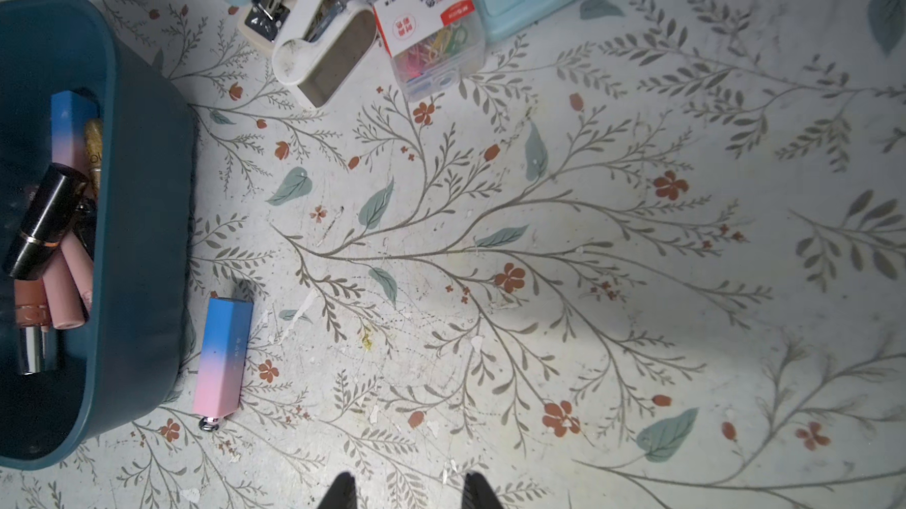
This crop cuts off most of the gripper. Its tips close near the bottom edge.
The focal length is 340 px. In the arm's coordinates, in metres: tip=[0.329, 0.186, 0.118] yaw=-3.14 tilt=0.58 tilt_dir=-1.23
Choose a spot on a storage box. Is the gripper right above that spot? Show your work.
Storage box: at (23, 49)
Going straight down, the gripper lands at: (454, 407)
Offset right in the image ≈ -0.244 m
Offset up in the image ≈ 0.191 m
Image right, in the arm's axes = (cos(yaw), sin(yaw)) = (cos(-3.14), sin(-3.14)) = (-1.000, -0.002)
Image up, in the arm's axes = (-sin(yaw), cos(yaw)) = (0.002, -1.000)
Move = offset right * image right + offset up * image up = -0.244 * (-1.000, -0.002) + 0.191 * (0.002, -1.000) = (0.244, -0.191) m
Target = tip + move = (0.329, 0.186) + (0.244, -0.191) = (0.573, -0.005) m
Length of the move = sqrt(0.244^2 + (-0.191)^2) = 0.310 m
Lined up (within 0.02 m)? 0.310 >= 0.02, so no
